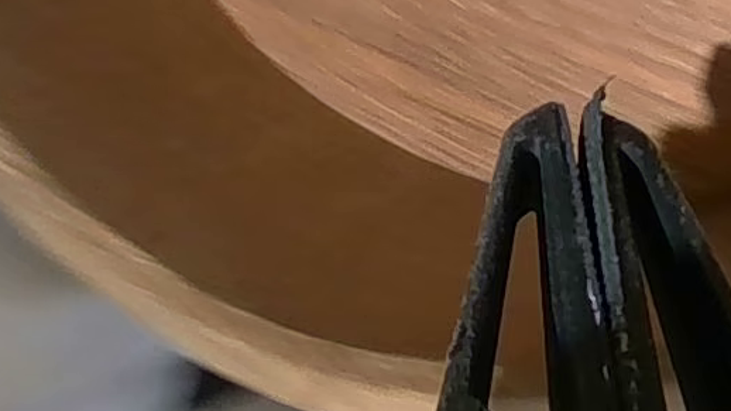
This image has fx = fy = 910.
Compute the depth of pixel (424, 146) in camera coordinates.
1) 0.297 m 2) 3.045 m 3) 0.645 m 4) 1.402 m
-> 1) 0.297 m
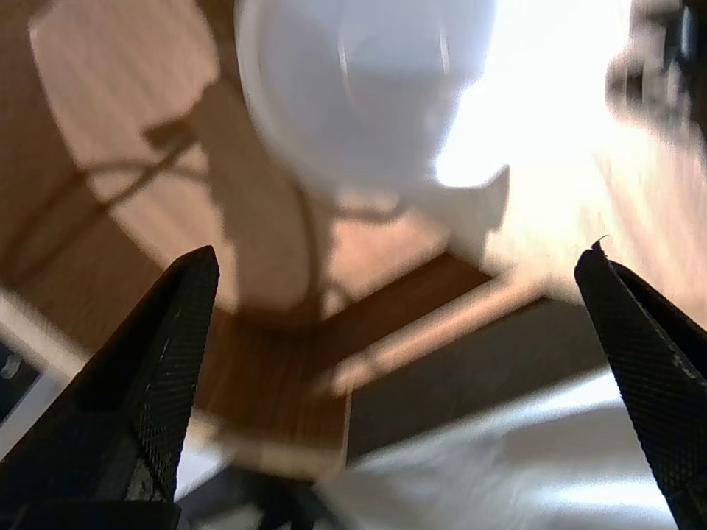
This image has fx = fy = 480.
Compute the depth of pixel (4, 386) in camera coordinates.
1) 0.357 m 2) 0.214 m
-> 1) 0.357 m
